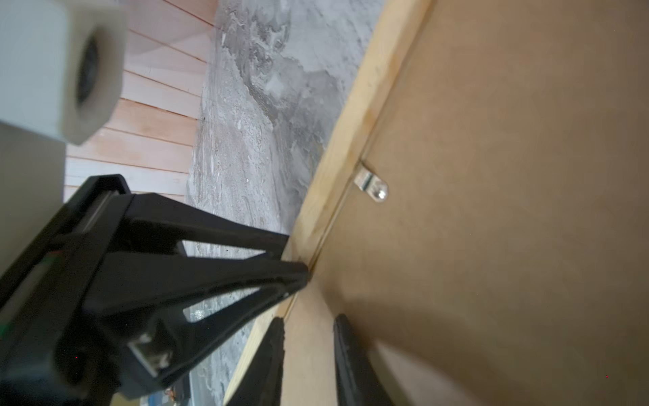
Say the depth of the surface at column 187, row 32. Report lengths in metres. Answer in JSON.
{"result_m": 0.456}
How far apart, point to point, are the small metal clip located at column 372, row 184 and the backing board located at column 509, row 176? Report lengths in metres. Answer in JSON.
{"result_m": 0.041}
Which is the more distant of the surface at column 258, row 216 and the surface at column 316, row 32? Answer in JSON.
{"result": "surface at column 258, row 216"}
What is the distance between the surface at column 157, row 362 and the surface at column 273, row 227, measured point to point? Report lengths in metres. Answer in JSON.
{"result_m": 0.101}
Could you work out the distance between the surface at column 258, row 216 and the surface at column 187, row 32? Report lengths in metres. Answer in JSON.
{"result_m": 0.461}
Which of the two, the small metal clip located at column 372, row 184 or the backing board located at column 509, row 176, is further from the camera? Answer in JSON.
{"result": "small metal clip"}
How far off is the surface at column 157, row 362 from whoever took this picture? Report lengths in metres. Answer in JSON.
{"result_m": 0.089}
